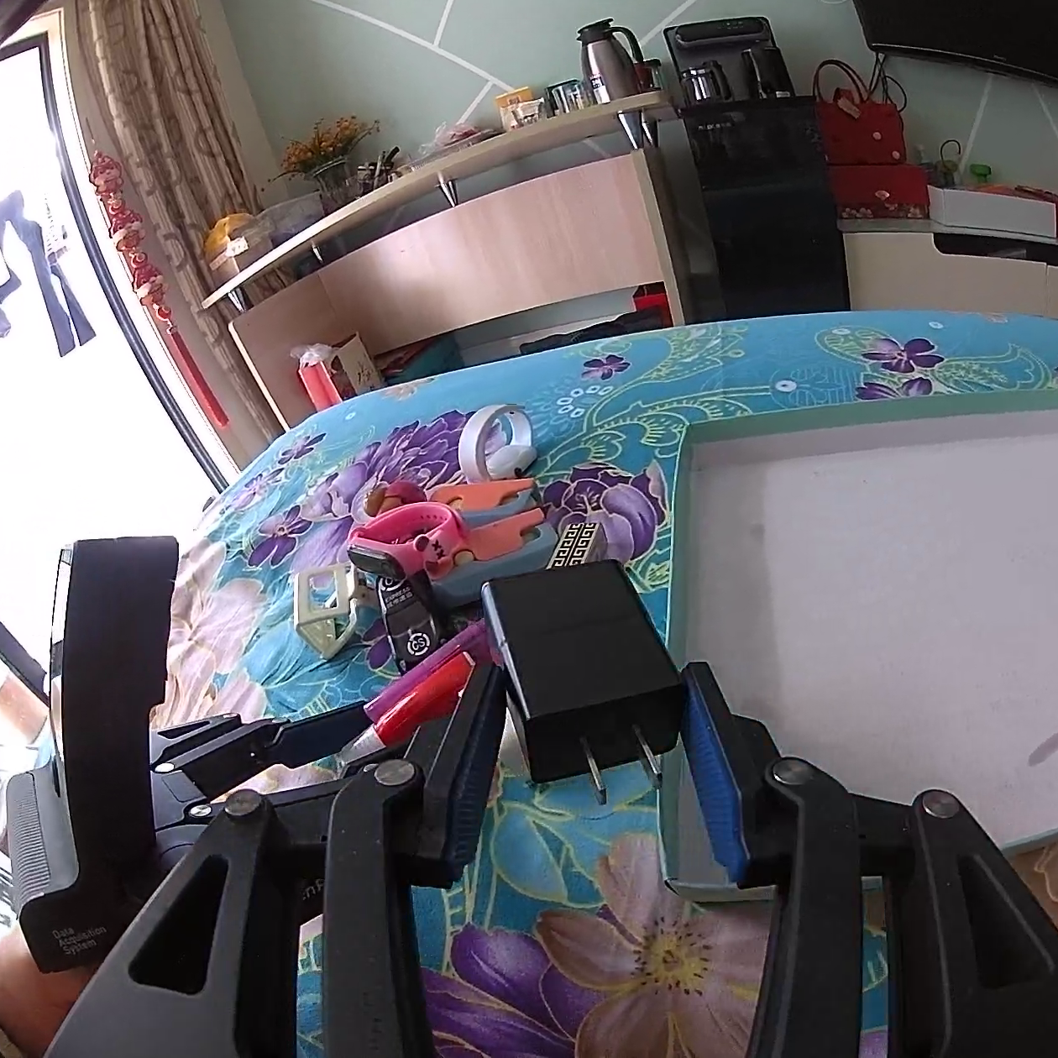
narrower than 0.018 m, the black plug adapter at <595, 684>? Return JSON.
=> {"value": false}
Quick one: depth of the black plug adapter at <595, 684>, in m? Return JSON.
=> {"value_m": 0.111}
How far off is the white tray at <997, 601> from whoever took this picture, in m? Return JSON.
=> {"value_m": 0.166}
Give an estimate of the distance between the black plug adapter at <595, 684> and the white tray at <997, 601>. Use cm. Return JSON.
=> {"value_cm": 18.1}
